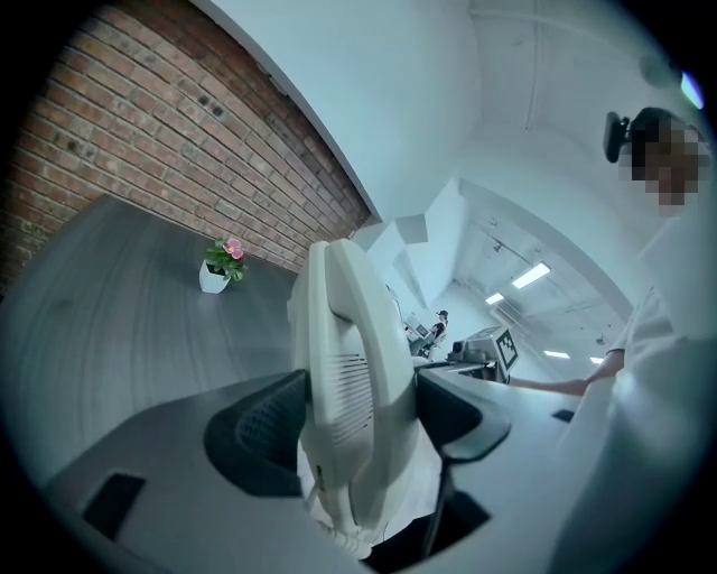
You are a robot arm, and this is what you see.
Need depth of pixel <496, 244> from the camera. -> 2508 mm
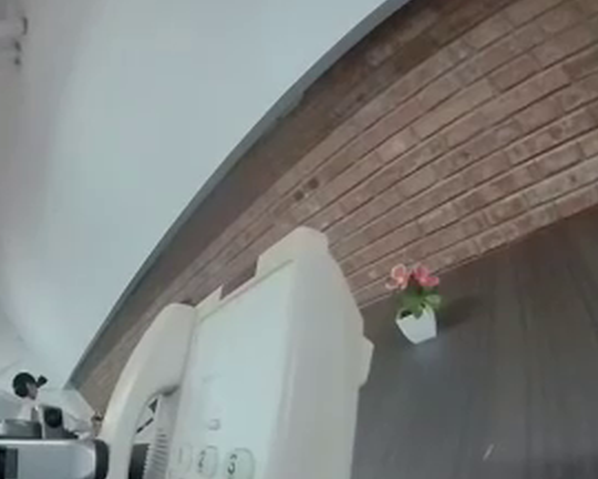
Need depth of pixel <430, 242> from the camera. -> 1014 mm
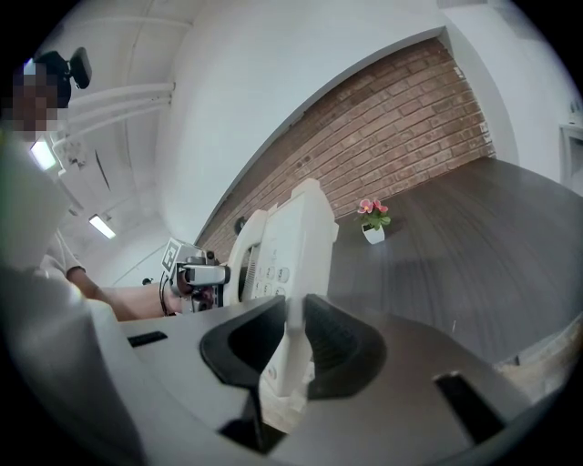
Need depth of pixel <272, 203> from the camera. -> 1140 mm
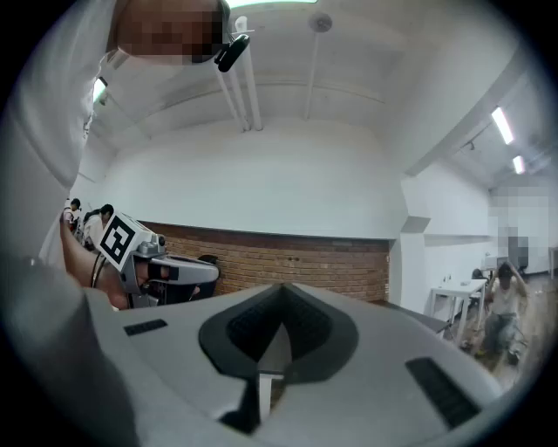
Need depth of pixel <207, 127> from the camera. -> 1616 mm
